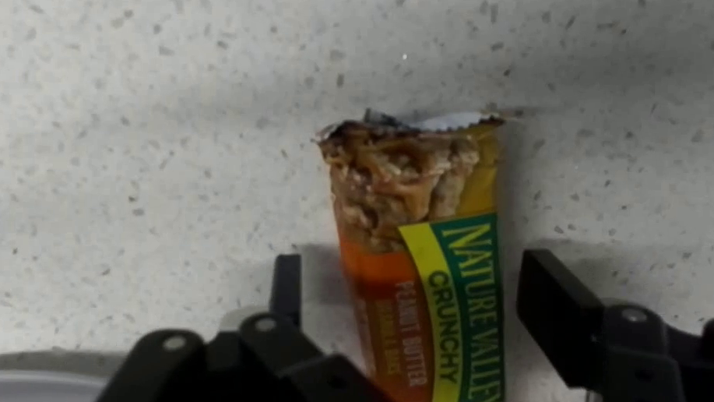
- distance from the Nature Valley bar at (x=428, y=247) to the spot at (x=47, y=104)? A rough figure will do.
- About 11 centimetres apart.
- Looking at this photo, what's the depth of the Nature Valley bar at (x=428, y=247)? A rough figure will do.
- Close to 15 centimetres.
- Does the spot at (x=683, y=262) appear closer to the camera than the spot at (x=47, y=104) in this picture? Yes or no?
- no
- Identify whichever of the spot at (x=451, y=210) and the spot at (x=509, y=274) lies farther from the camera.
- I'd go with the spot at (x=509, y=274).
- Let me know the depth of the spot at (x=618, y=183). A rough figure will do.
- About 17 centimetres from the camera.
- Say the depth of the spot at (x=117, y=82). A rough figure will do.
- About 15 centimetres.
